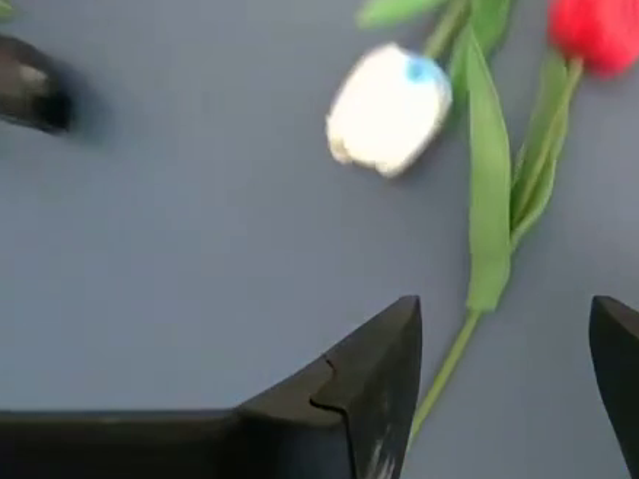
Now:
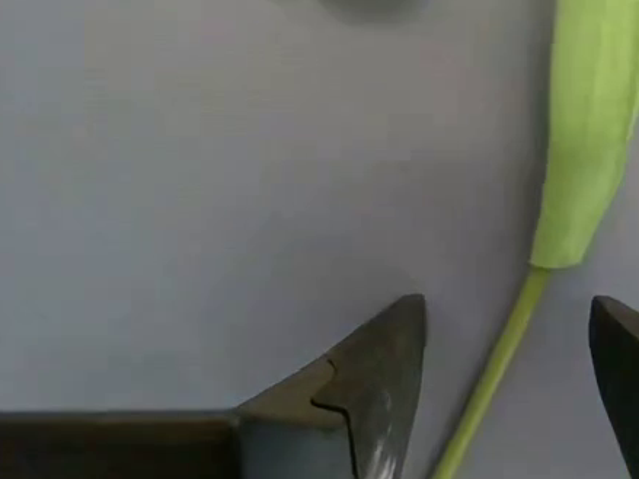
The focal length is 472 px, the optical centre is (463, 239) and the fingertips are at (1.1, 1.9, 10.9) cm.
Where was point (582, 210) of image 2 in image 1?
[492, 282]
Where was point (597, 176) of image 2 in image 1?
[498, 265]
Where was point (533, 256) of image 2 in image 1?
[470, 304]
